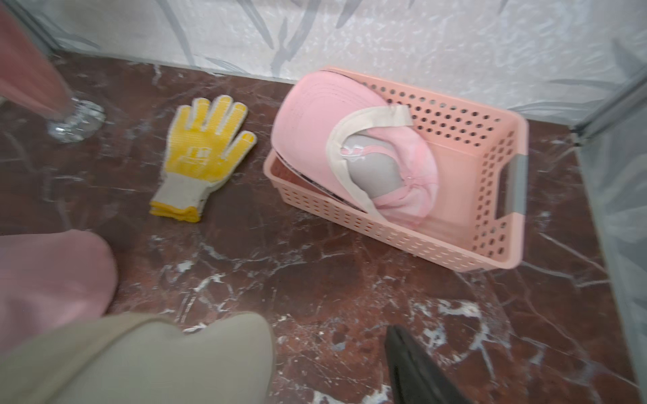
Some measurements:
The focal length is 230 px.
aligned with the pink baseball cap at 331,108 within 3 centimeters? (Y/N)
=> N
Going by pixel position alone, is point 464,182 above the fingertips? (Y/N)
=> Y
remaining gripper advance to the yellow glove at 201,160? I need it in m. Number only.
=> 0.305
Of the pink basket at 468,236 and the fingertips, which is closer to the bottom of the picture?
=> the fingertips
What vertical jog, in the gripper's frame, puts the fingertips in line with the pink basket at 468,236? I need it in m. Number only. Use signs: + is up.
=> -0.091
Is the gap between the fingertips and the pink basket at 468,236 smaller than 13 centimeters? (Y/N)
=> N
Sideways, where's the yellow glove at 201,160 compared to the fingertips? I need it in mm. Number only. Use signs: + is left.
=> 195
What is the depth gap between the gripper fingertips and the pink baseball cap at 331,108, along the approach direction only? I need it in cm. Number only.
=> 28.1
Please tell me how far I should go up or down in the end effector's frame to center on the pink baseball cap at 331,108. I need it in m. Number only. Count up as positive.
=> 0.057
